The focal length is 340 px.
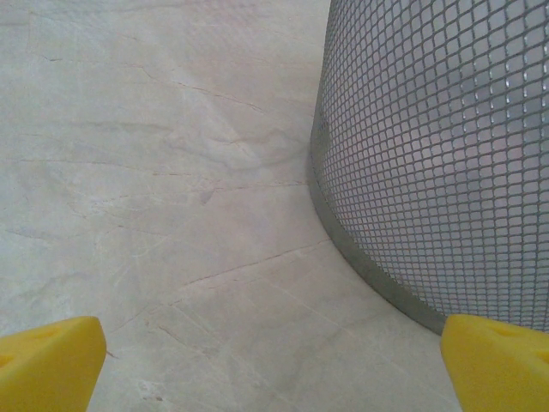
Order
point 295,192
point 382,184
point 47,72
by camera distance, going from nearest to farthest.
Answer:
point 382,184 → point 295,192 → point 47,72

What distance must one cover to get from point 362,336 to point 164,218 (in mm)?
113

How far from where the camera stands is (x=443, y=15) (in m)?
0.099

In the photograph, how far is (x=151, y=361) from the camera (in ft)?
0.444

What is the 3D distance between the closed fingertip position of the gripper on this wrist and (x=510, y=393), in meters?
0.055

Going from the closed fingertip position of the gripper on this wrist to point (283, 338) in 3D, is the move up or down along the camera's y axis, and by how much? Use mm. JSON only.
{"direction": "down", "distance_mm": 22}

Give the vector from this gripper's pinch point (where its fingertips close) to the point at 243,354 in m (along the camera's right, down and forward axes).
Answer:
(-0.012, 0.026, 0.047)

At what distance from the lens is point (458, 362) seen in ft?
0.283

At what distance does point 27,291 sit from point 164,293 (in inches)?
2.35

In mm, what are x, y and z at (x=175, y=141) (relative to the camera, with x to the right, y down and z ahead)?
(-60, -42, 213)

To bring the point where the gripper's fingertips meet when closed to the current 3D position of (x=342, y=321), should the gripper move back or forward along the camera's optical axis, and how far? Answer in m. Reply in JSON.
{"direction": "forward", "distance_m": 0.060}

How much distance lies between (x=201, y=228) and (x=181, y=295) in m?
0.037

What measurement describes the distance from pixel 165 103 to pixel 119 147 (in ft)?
0.165

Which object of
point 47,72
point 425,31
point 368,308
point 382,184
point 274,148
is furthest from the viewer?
point 47,72

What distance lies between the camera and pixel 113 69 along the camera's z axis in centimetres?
25.3

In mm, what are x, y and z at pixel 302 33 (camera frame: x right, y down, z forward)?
(31, -164, 316)

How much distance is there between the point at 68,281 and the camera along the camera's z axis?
152mm

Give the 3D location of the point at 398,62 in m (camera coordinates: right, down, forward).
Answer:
(0.044, -0.049, 0.114)

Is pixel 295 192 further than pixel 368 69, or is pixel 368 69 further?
pixel 295 192

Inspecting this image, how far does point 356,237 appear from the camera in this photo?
0.161 meters

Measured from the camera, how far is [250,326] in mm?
147

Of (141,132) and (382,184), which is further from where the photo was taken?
(141,132)

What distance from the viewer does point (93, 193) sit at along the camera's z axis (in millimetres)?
182

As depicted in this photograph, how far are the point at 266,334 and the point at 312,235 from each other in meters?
0.057

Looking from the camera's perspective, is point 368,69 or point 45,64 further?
point 45,64

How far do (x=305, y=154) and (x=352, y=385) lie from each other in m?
0.134

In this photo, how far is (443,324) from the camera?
0.145 metres
